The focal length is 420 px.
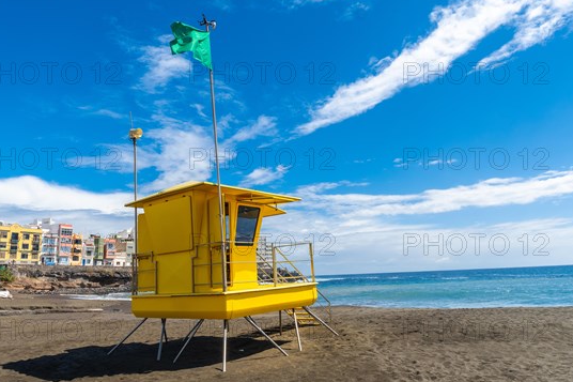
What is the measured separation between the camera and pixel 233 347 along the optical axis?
12149mm

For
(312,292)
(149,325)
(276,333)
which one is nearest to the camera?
(312,292)

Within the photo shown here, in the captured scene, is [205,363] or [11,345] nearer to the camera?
[205,363]

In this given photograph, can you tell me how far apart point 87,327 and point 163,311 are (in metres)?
10.0

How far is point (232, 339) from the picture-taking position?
13.3 m

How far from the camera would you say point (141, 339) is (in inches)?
562

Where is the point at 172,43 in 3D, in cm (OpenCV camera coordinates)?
(-263, -341, 969)

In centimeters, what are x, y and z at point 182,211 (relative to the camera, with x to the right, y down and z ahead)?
(-264, 52, 1064)

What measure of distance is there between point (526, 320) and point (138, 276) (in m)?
14.2

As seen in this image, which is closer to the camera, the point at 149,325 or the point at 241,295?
the point at 241,295

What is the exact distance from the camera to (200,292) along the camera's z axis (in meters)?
9.96

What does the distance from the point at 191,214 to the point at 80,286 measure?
261 ft

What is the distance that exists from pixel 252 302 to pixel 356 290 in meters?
58.3

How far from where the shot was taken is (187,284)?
33.8ft

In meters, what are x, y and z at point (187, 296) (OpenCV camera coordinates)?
(-2.31, 2.48, 9.83)

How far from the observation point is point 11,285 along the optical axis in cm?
6092

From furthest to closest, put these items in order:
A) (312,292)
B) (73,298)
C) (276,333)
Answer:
(73,298) → (276,333) → (312,292)

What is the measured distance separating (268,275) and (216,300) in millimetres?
3697

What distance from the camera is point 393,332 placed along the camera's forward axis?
1351cm

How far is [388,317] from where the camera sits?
17.7 metres

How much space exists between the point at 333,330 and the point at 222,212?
6.38 metres

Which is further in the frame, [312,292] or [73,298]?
[73,298]

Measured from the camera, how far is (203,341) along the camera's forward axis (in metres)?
13.2
